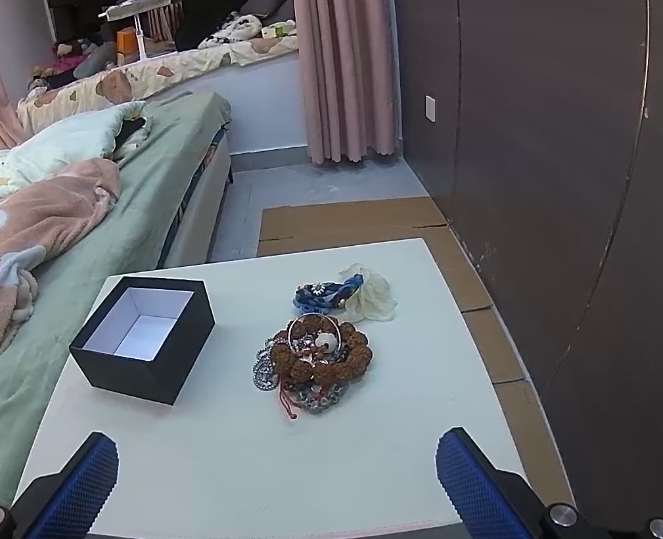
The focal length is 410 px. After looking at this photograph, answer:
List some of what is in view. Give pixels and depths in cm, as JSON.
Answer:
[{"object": "pale cloth", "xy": [372, 294], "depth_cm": 42.4}]

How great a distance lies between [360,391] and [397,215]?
121.2 cm

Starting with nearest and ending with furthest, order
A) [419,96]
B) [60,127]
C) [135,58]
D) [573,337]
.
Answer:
1. [573,337]
2. [60,127]
3. [419,96]
4. [135,58]

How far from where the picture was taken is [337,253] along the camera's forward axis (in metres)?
0.525

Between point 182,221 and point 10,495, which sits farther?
point 182,221

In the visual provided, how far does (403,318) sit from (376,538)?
0.227 m

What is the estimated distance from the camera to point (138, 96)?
1.673 m

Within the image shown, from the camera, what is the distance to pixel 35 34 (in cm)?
177.3

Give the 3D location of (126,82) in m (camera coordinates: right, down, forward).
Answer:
(-0.939, -0.936, 1.622)

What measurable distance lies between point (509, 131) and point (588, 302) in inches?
18.16

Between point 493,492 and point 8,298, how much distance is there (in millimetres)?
608

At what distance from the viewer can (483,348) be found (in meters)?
0.951

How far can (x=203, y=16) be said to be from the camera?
1764mm

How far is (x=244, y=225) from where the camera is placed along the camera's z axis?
1528mm

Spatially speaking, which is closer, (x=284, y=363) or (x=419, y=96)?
(x=284, y=363)

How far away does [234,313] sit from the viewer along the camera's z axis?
1.451 feet

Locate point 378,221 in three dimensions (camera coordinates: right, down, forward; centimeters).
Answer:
(17.4, -17.7, 147.3)

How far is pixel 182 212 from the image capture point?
1.028 metres
